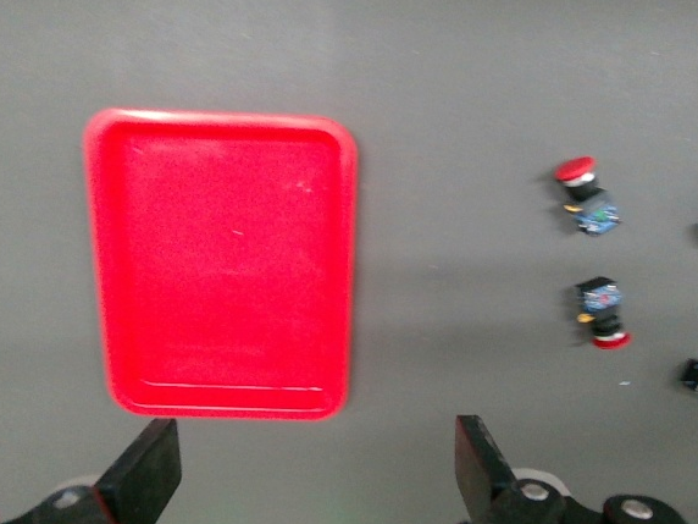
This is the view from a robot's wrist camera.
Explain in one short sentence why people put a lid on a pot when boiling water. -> A lid keeps the heat in so the water boils faster.
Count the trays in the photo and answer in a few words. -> One tray
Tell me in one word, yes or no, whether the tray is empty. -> Yes
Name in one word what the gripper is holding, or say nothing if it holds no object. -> Nothing
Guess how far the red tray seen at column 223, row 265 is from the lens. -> Roughly 517 mm.
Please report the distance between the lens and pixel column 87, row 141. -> Roughly 463 mm.
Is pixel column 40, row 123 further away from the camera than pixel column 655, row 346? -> No.
